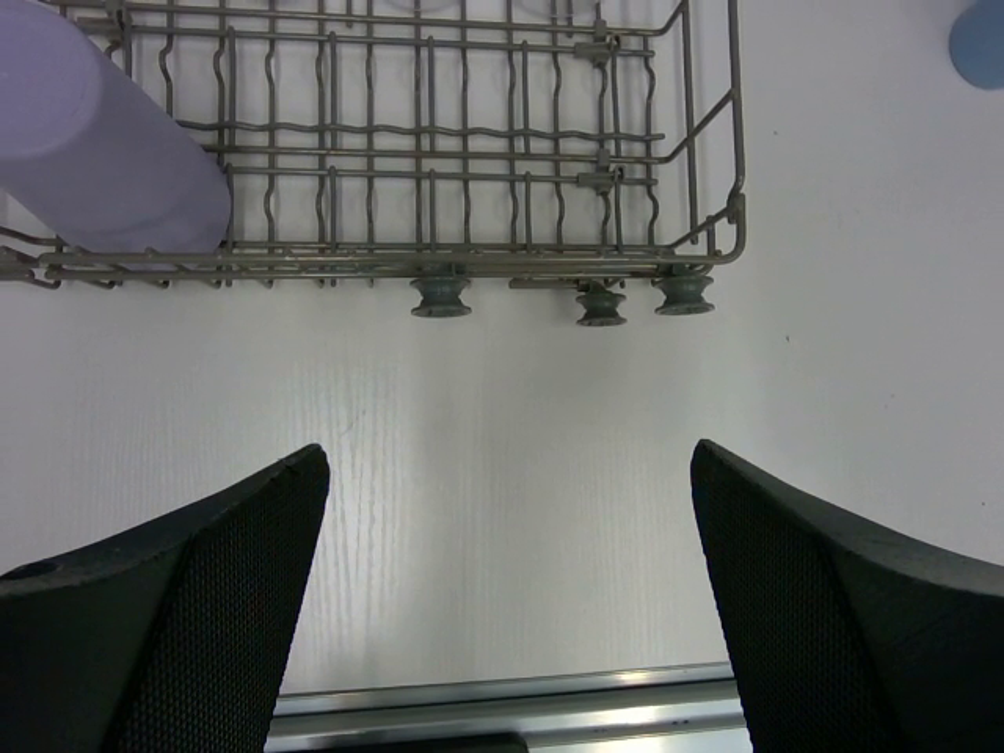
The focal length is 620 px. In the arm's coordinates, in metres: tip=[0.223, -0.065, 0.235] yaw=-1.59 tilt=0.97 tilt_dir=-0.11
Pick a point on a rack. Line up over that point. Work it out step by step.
Rack: pixel (424, 168)
Where the gripper would land: (463, 441)
Error right in the image ≈ -0.024 m
Error up in the image ≈ 0.166 m
Image right, in the arm's axes = (cos(yaw), sin(yaw)) = (cos(-1.59), sin(-1.59)) = (-0.019, -1.000)
Image up, in the arm's axes = (-sin(yaw), cos(yaw)) = (1.000, -0.019)
Move = error right * image right + error up * image up = -0.024 * (-0.019, -1.000) + 0.166 * (1.000, -0.019) = (0.166, 0.021) m
Goal = tip + move = (0.223, -0.065) + (0.166, 0.021) = (0.389, -0.044) m
Distance to move = sqrt(0.166^2 + 0.021^2) = 0.167 m
Lined up before the move (within 0.02 m)? 0.167 >= 0.02, so no
